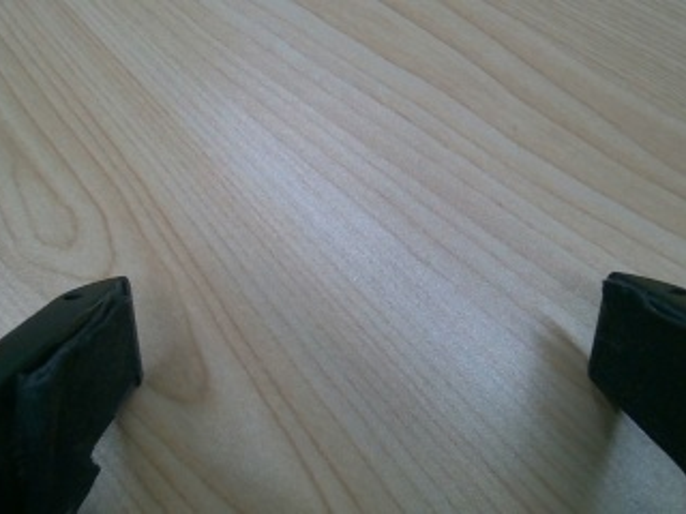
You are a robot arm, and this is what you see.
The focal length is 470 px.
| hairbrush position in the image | no hairbrush in this image |
| distance from camera to the tabletop at <350, 215> | 113 mm |
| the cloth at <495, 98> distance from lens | no cloth visible |
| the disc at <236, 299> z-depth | not found |
| distance camera to point <629, 270> | 109 mm |
